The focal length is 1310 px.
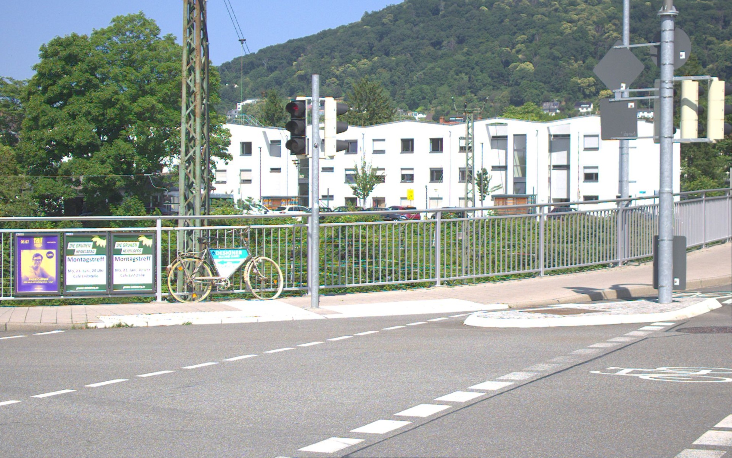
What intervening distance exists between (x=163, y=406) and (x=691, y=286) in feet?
45.9

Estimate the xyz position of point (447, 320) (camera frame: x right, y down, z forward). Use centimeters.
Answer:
(111, 127, 1735)

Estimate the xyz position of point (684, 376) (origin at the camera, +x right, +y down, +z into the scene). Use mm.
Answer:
(2794, 1309, 11362)

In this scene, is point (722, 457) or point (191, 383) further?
point (191, 383)

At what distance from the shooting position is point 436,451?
316 inches

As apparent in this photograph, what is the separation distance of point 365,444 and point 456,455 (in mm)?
679

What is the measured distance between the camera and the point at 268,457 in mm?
7979

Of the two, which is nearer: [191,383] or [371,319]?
[191,383]

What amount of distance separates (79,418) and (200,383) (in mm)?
1901

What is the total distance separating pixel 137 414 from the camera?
9593 mm

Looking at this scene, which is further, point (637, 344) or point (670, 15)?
point (670, 15)

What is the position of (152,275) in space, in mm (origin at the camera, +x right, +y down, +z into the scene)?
(-3201, 773, 19789)

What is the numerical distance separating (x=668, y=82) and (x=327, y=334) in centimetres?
637

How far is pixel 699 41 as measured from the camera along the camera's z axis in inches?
712

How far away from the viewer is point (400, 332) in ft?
51.6

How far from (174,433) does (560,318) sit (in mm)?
8470

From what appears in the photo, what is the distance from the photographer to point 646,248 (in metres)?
25.7

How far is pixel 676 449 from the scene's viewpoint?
26.0ft

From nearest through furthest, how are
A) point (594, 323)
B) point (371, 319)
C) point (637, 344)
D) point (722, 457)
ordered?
point (722, 457) < point (637, 344) < point (594, 323) < point (371, 319)

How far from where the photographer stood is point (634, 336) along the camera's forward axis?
1502cm

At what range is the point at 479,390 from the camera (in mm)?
10500

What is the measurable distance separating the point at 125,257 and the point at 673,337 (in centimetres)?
865

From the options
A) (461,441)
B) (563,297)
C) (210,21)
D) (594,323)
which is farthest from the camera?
(210,21)
